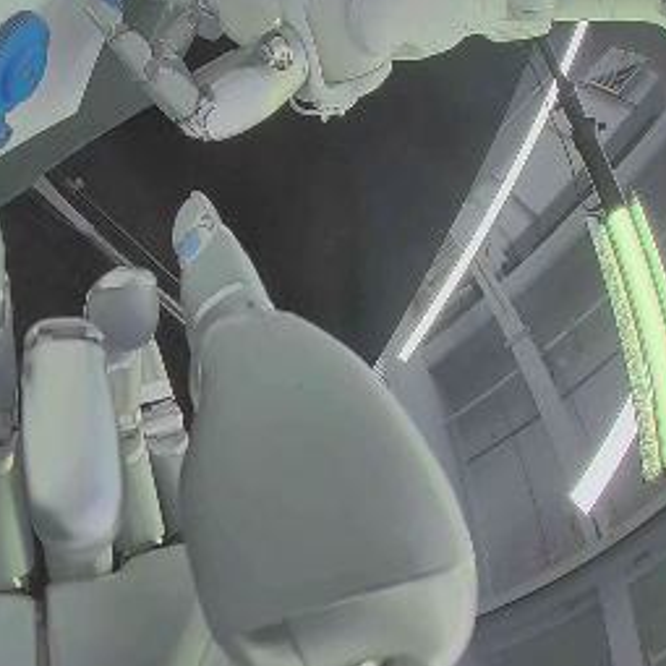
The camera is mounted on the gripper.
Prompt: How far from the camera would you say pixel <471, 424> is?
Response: It's roughly 280.6 centimetres from the lens.

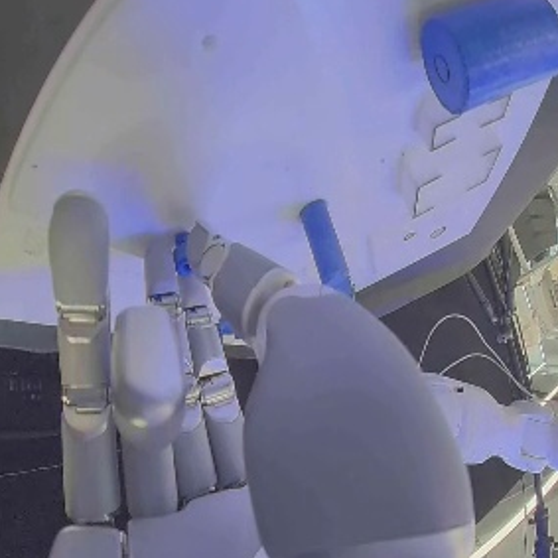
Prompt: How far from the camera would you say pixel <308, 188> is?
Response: It's roughly 15.4 centimetres from the lens.

